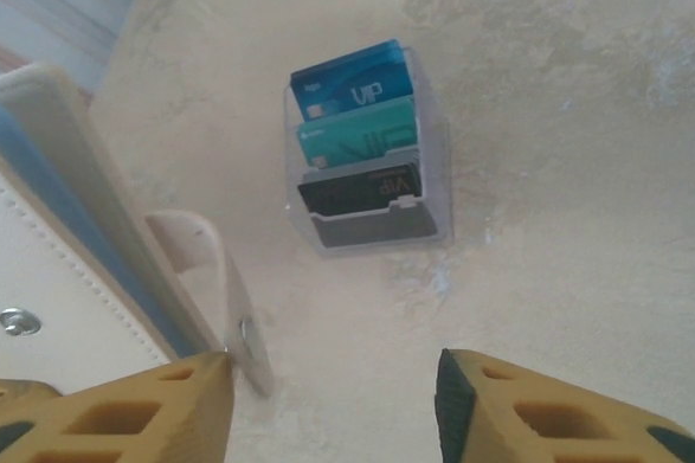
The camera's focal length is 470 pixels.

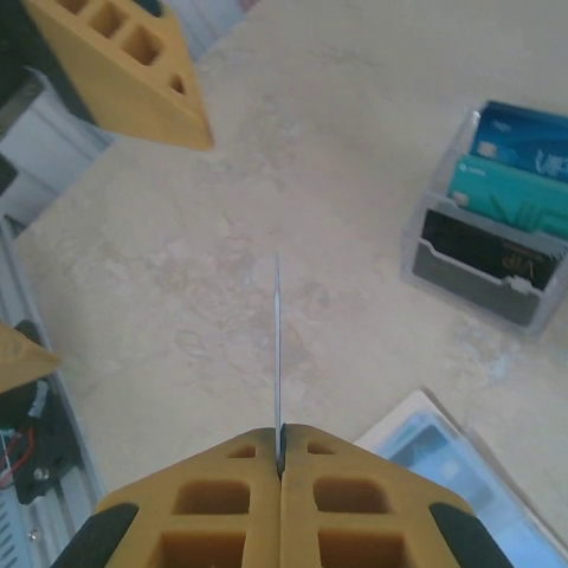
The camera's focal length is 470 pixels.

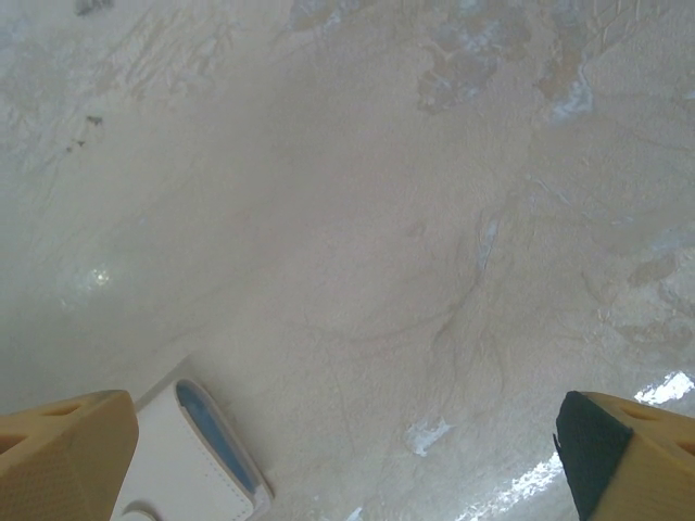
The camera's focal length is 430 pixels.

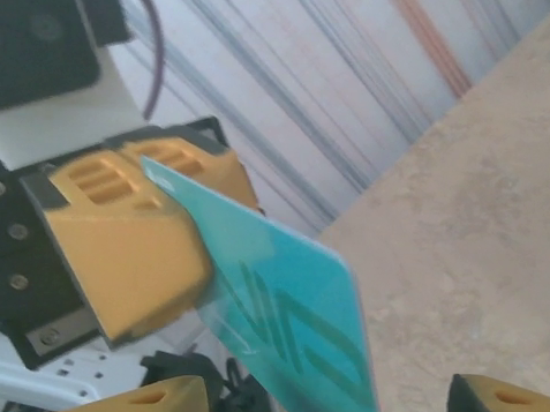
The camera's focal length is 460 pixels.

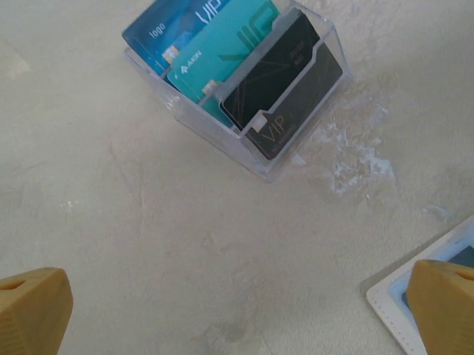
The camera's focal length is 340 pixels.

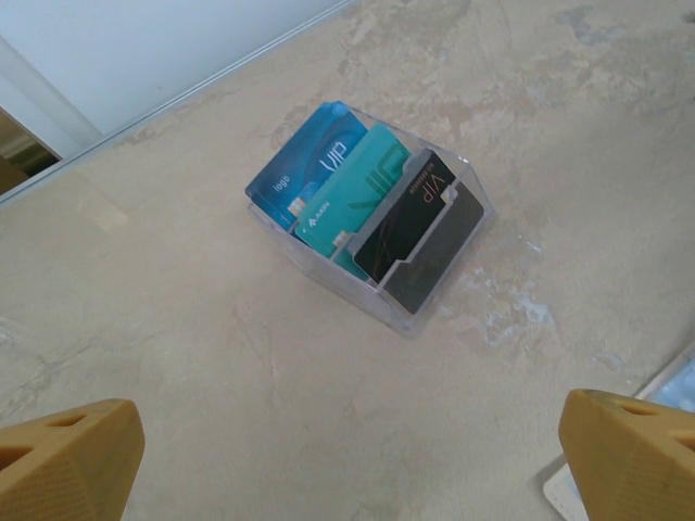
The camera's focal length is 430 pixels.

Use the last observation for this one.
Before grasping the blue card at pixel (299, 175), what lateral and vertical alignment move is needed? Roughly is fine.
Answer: Left: 3cm / up: 0cm
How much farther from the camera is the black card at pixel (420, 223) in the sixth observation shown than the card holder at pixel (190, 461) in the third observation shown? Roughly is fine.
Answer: 6cm
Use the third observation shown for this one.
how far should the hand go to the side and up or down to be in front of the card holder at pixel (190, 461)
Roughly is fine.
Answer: Left: 7cm / down: 10cm
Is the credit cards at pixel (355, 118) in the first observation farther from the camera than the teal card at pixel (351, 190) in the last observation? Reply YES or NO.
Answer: YES
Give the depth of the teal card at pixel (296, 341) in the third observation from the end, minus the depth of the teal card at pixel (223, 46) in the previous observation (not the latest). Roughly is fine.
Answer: -15cm
